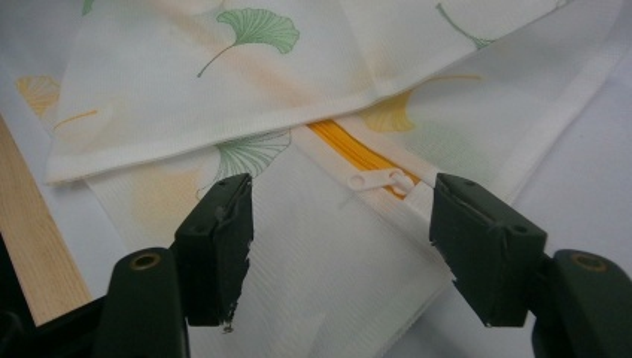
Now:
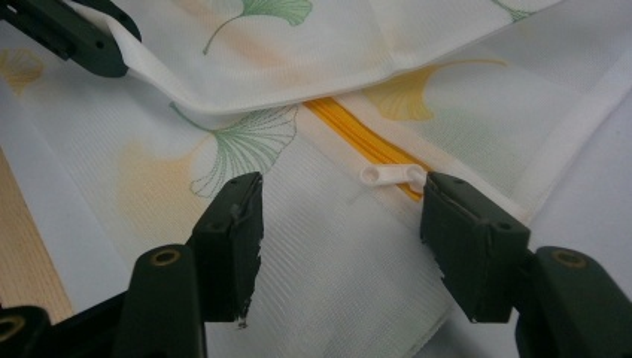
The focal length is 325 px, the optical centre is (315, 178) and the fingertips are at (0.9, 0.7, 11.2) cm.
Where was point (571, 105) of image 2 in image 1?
[539, 113]
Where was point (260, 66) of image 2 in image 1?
[253, 90]
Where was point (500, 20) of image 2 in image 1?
[465, 48]
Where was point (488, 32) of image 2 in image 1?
[455, 59]
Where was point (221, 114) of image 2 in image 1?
[223, 130]
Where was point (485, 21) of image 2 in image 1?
[452, 50]
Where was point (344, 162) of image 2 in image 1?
[333, 169]
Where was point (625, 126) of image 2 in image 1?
[587, 130]
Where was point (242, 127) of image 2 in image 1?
[242, 140]
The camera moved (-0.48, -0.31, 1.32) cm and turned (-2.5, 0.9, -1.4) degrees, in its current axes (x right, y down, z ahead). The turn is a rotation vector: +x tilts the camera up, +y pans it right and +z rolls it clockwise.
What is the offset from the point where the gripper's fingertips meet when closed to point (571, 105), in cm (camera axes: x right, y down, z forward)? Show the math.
In image 1: (539, 113)
Lens distortion: small
Corrected for the turn = (539, 113) rotated by (2.5, -0.9, 1.4) degrees = (535, 104)
Disparity in x = 535 - 571 = -36 px
Pixels from centre = 535 - 315 = 220 px
Depth = (focal length × move right - pixels from centre × move ahead) / disparity = (325 × (-0.48) - 220 × 1.32) / (-36) = (-156 - 290.4) / (-36) = -446.4 / (-36) = 12.4 cm
Right of the camera = (x - centre x) × depth / focal length = (571 - 315) × 12.4 / 325 = 9.8 cm
Down from the camera = (y - centre y) × depth / focal length = (105 - 178) × 12.4 / 325 = -2.8 cm
From the fingertips = (right, down, depth) - fingertips = (9.8, -2.8, 12.4) - (0.9, 0.7, 11.2) = (8.9, -3.5, 1.2) cm
Would the fingertips close on that exact spot? no
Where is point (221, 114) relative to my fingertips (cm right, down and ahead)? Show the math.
In image 1: (223, 130)
Lens distortion: small
Corrected for the turn = (223, 130) rotated by (2.5, -0.9, 1.4) degrees = (218, 113)
Disparity in x = 218 - 221 = -3 px, too small to triangulate
Estimated depth ≈ 13.6 cm
Right of the camera = (x - centre x) × depth / focal length = (221 - 315) × 13.6 / 325 = -3.9 cm
Down from the camera = (y - centre y) × depth / focal length = (114 - 178) × 13.6 / 325 = -2.7 cm
From the fingertips = (right, down, depth) - fingertips = (-3.9, -2.7, 13.6) - (0.9, 0.7, 11.2) = (-4.8, -3.4, 2.4) cm
Would the fingertips close on that exact spot? no
